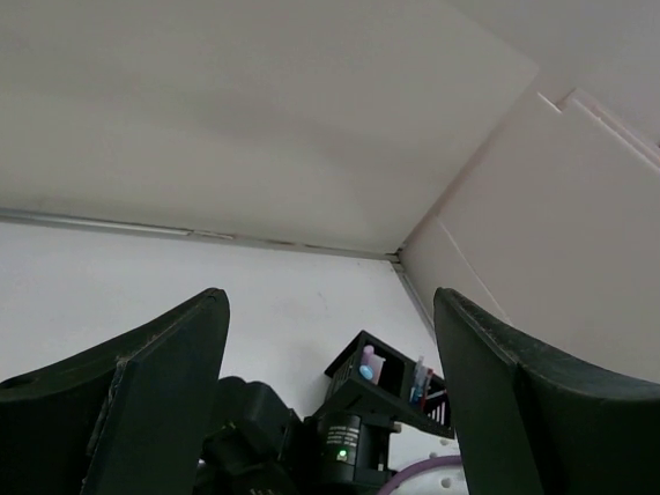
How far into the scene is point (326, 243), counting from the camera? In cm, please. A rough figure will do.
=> 107
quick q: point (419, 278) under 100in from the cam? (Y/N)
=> Y
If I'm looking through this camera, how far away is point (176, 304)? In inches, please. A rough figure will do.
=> 29
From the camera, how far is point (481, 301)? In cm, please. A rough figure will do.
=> 100
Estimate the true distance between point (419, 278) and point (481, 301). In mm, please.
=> 195
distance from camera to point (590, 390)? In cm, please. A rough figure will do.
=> 6
